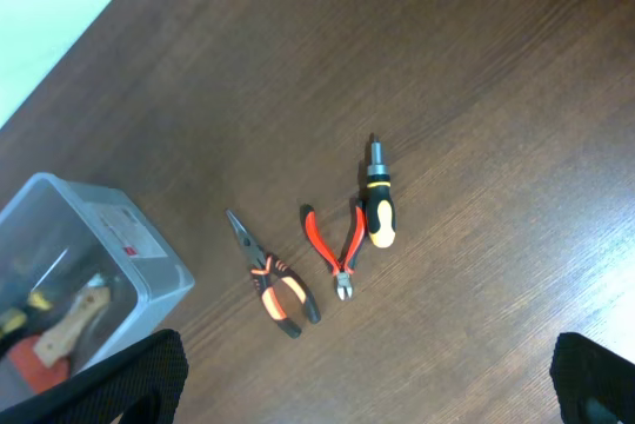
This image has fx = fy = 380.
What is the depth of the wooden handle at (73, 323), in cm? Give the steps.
True span ≈ 12.4 cm
Opposite edges: (41, 360), (104, 288)
Apparent span = sqrt((104 - 41)^2 + (360 - 288)^2) = 96 px
Distance from the camera = focal length * true span / apparent span = 380 * 12.4 / 96 = 49.1 cm
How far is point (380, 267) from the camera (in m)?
0.421
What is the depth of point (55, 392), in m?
0.063
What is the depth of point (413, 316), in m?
0.414
